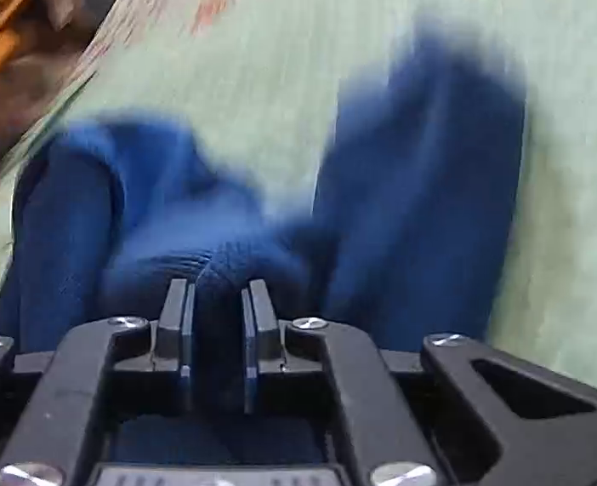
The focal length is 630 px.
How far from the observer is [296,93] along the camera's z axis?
444 mm

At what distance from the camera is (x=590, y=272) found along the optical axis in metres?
0.196

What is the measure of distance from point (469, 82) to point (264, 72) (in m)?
0.333

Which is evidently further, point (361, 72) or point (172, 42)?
point (172, 42)

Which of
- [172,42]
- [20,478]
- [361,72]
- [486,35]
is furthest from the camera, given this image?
[172,42]

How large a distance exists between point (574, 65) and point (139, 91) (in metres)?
0.628

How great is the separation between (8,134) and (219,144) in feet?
5.950

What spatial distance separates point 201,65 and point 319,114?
0.985 ft

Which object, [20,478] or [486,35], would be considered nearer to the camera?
[20,478]

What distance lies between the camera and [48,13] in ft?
7.200

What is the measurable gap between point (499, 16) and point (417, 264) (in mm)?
202

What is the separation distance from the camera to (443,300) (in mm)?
179

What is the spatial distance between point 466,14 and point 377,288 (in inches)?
9.10

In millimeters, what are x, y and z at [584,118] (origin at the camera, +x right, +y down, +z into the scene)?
(117, -46, 237)

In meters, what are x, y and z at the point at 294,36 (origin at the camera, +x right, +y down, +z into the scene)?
(-0.001, -0.174, 0.518)

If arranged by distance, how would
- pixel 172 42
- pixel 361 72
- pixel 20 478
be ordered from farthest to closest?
1. pixel 172 42
2. pixel 361 72
3. pixel 20 478

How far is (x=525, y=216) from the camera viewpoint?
229mm

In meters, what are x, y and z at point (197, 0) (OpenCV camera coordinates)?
(-0.147, -0.359, 0.889)

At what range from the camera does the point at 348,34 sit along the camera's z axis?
1.454 feet

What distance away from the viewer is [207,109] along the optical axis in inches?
21.61

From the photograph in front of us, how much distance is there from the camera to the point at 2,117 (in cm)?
208.9

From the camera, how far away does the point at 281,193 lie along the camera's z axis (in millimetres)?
370
